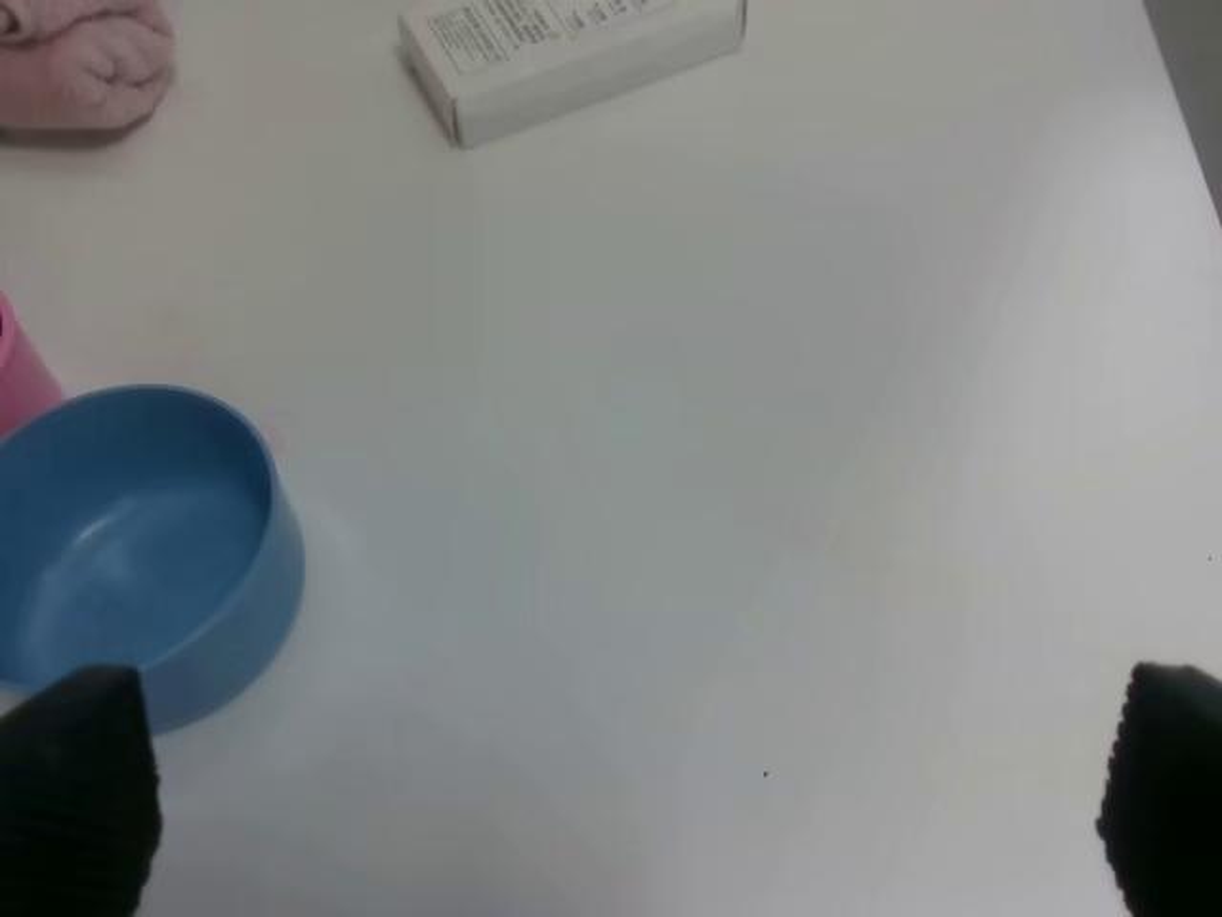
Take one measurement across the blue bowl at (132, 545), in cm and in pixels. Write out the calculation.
Real size ~ 11.6 cm
Edge pixels: (152, 386), (152, 732)
Size in the image = 732 - 386 = 346 px
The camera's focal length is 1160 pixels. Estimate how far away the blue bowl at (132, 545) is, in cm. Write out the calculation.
Depth = focal length * real size / size in the image = 1160 * 11.6 / 346 = 38.9 cm
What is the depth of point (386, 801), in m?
0.372
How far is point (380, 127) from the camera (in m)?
0.567
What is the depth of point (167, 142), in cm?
56.3
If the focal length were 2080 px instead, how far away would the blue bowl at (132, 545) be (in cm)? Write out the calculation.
Depth = focal length * real size / size in the image = 2080 * 11.6 / 346 = 69.7 cm
